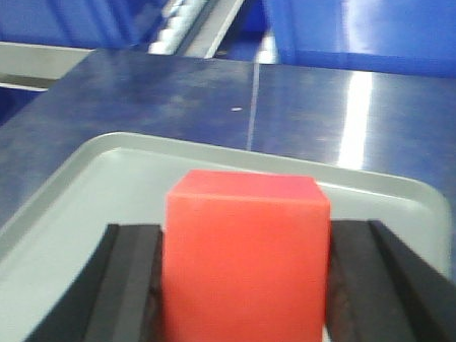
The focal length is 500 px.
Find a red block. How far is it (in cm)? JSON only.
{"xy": [246, 274], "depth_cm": 10.6}
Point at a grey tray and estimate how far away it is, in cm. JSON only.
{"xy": [40, 270], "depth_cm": 40.1}
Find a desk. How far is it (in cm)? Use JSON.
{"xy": [427, 138], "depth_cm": 47.4}
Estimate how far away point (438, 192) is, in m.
0.402
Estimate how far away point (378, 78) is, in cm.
54.7
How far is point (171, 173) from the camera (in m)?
0.481
